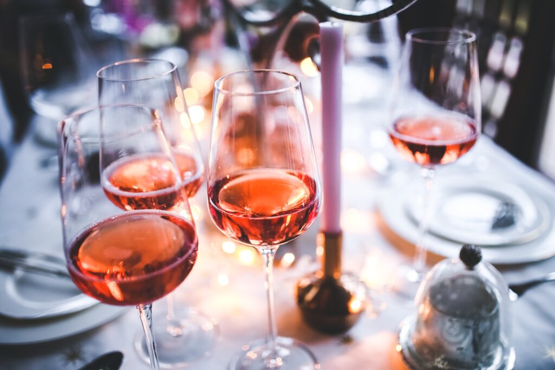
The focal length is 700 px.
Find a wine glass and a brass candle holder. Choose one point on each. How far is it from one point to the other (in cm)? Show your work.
Wine glass: at (187, 156), depth ≈ 61.1 cm
Brass candle holder: at (330, 290), depth ≈ 57.3 cm
Gap in the image plane ≈ 16.4 cm
Depth gap = 61.1 - 57.3 = 3.8 cm
Total distance = √(gap in the image plane² + depth gap²) = √(16.4² + 3.8²) = 16.8 cm
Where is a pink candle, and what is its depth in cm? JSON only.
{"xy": [331, 121], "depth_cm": 54.0}
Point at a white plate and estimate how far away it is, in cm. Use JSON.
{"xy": [483, 212], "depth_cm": 66.2}
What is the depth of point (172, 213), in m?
0.501
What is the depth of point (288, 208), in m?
0.503
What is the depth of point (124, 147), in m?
0.562
